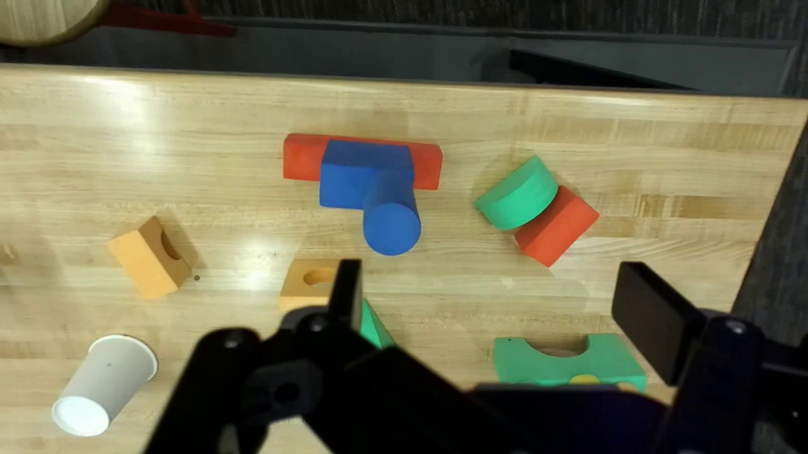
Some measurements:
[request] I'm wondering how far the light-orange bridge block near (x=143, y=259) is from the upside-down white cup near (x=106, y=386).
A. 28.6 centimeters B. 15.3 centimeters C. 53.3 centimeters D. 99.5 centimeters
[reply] B.
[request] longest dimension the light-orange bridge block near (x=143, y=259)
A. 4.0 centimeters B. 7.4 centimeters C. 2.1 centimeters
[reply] B.
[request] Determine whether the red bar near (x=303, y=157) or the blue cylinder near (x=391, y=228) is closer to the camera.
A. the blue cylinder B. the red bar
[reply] A.
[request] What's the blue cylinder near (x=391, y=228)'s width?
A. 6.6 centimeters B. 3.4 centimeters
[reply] B.
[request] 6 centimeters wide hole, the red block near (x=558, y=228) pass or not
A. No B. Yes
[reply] B.
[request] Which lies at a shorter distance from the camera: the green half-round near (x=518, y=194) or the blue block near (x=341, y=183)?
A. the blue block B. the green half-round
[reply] A.
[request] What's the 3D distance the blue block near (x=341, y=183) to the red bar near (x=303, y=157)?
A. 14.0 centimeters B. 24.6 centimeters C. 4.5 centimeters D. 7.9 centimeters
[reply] D.
